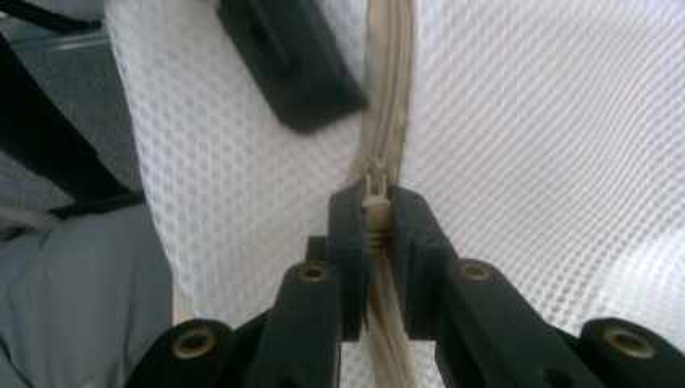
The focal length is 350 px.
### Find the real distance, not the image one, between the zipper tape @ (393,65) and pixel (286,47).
3.8cm

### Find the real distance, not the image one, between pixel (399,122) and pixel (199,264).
8.5cm

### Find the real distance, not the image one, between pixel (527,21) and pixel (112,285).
25.1cm

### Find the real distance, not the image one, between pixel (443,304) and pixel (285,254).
6.1cm

